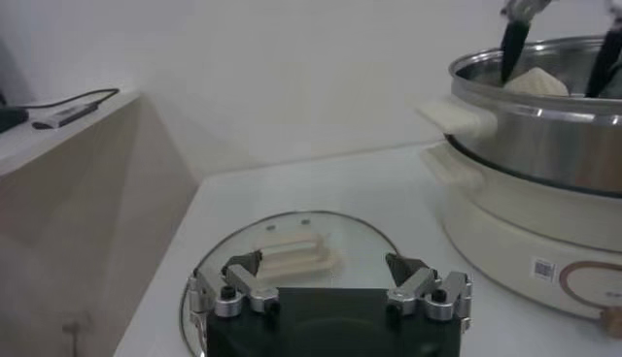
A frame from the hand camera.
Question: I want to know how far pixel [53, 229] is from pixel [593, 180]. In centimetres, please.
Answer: 100.9 cm

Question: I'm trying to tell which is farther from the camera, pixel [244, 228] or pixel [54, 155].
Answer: Pixel [54, 155]

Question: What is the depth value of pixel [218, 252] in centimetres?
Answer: 46.9 cm

